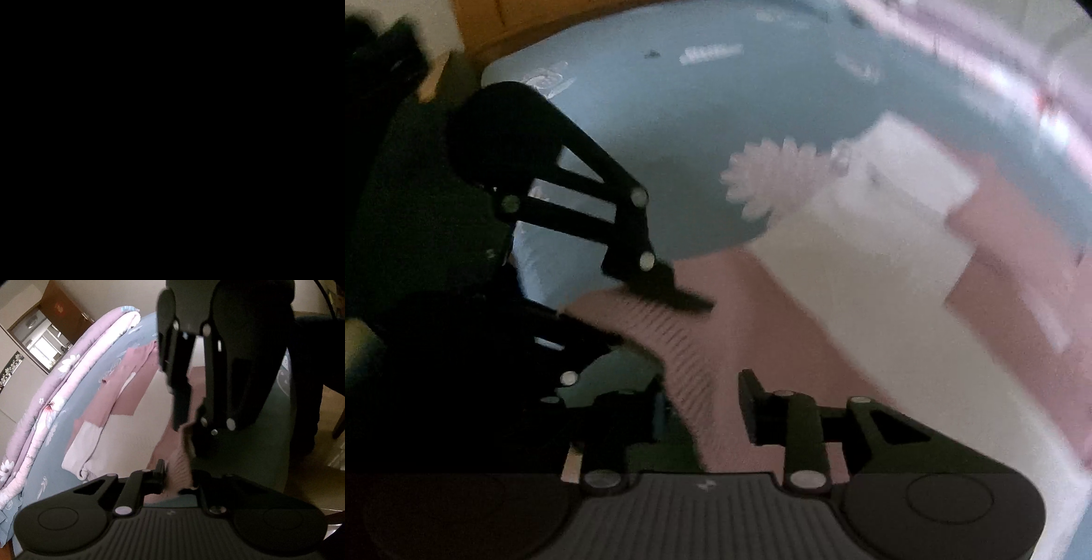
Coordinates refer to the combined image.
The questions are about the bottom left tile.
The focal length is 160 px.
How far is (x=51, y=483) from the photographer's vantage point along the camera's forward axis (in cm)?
40.9

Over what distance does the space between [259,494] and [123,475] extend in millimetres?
241

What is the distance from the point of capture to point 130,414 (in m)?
0.348

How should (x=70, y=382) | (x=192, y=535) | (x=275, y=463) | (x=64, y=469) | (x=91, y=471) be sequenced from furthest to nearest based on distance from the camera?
1. (x=70, y=382)
2. (x=64, y=469)
3. (x=91, y=471)
4. (x=275, y=463)
5. (x=192, y=535)

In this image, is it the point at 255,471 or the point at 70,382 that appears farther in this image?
the point at 70,382

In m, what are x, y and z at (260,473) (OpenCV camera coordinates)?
(0.111, 0.058, 0.173)

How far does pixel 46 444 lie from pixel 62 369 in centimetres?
43.0

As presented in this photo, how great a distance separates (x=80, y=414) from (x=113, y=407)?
24.4 cm

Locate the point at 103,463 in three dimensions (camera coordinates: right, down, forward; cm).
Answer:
(-14.0, 7.6, 30.7)

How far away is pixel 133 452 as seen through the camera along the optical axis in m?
0.286

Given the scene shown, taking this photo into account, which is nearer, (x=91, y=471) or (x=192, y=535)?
(x=192, y=535)

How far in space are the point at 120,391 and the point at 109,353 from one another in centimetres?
56.0

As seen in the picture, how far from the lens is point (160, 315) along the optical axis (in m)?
0.117

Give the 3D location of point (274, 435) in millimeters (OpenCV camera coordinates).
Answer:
(139, 12, 186)

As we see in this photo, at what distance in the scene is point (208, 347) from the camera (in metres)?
0.077

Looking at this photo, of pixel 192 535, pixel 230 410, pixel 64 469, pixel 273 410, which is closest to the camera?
pixel 192 535

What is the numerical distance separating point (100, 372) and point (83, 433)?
41.0cm

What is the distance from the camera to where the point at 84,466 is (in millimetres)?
327

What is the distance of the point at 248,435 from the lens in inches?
8.16

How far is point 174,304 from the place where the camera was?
89mm

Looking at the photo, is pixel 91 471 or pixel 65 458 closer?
pixel 91 471

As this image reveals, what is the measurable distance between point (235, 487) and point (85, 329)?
3.012m

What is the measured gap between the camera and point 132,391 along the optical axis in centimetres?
39.5
